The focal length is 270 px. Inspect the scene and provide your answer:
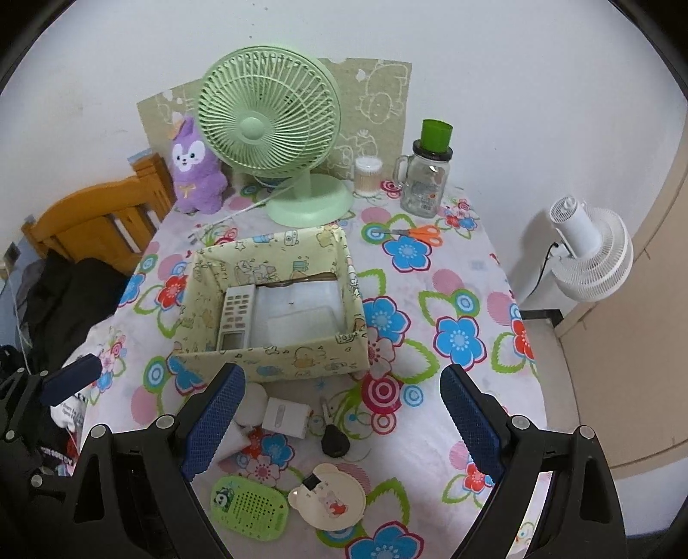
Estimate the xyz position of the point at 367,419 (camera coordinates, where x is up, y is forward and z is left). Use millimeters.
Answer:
(-145, 283, -30)

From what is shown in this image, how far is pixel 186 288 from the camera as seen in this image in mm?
273

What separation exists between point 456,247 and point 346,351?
0.31m

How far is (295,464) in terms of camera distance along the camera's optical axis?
251 mm

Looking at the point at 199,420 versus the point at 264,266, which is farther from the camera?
the point at 264,266

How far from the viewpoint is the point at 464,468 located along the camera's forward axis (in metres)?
0.24

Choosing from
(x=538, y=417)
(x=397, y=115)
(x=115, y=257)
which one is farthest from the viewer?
(x=115, y=257)

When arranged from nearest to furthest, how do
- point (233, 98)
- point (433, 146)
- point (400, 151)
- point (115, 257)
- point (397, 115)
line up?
point (233, 98) → point (433, 146) → point (397, 115) → point (400, 151) → point (115, 257)

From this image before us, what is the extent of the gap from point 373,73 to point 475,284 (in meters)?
0.43

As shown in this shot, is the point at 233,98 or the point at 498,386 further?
the point at 498,386

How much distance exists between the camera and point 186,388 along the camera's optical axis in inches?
11.67

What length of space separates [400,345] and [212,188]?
469mm

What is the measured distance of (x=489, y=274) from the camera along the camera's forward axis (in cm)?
40.6

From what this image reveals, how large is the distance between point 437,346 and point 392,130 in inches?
17.29

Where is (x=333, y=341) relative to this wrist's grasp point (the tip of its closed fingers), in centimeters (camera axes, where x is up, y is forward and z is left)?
(-0.5, 10.5, 0.9)

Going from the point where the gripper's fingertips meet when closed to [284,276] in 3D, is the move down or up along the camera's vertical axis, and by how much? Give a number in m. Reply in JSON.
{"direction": "up", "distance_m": 0.061}

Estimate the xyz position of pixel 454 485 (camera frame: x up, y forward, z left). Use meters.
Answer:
(-0.221, 0.228, -0.130)

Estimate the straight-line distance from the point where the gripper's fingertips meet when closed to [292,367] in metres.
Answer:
0.15

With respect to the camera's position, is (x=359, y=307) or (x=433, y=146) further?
(x=433, y=146)

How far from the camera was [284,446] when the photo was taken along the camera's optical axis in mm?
263

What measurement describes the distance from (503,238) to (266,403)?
0.79m

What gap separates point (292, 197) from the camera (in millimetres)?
489

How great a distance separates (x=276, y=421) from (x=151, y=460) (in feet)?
0.75

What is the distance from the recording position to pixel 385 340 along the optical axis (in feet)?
1.12

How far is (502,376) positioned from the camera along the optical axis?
0.994 feet

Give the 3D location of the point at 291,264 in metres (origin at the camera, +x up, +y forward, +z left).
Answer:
(0.040, 0.351, 0.068)

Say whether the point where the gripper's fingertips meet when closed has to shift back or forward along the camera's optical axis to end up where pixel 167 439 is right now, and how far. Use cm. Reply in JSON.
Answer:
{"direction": "back", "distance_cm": 7.1}
